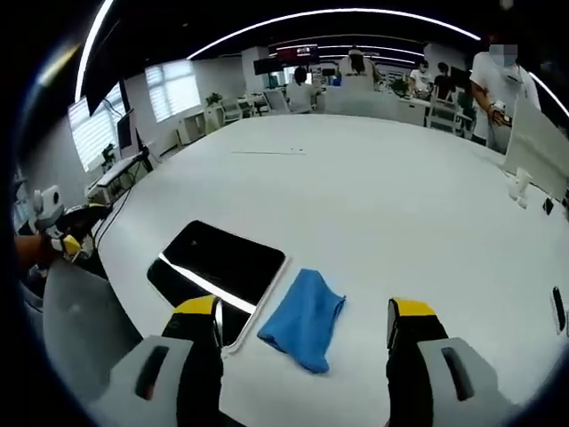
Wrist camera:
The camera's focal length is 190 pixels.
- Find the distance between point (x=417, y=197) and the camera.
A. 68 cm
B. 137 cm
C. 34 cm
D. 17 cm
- C.
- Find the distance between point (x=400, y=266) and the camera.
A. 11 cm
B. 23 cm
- B.
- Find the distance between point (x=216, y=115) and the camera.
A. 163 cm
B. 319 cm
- B.
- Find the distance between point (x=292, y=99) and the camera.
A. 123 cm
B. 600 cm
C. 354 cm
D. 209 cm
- D.
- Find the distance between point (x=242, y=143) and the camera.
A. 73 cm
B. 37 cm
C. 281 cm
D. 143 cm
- A.
